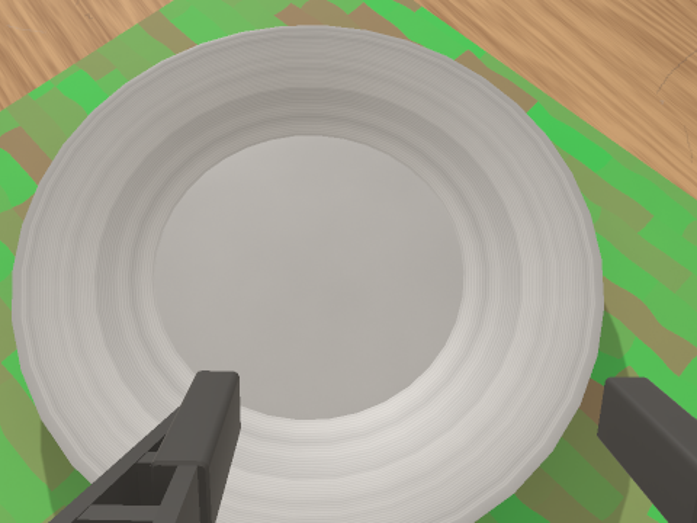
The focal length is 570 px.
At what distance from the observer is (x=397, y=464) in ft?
0.64

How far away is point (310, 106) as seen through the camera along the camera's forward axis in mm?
258

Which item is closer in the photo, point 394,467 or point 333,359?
point 394,467

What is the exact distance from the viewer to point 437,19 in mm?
295

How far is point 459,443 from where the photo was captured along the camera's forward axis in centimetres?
19.6

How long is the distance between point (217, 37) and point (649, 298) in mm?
231

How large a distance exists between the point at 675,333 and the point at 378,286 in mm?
118

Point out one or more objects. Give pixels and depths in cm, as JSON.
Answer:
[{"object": "plate", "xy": [315, 276], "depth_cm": 22.9}]

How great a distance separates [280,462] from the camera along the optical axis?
7.65 inches

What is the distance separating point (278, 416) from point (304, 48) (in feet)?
0.53

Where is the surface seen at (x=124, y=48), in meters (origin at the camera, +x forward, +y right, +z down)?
(0.277, -0.111, -0.105)

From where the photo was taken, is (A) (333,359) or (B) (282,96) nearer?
(A) (333,359)

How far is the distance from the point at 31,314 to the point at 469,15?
248mm

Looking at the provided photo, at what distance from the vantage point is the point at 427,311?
0.23 metres

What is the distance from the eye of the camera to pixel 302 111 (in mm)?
257

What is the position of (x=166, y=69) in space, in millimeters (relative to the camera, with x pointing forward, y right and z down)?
(245, -79, -84)

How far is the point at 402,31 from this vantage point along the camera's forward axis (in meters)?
0.29
